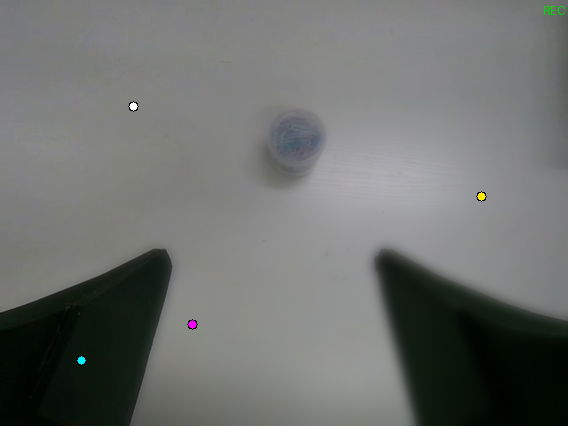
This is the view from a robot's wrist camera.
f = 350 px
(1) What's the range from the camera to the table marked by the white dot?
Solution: 0.395 meters.
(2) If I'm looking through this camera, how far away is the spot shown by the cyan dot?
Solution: 0.086 meters.
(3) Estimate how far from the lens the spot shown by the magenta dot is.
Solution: 0.365 meters.
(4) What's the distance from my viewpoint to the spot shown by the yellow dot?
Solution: 0.398 meters.
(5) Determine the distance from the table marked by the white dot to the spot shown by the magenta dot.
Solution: 0.253 meters.
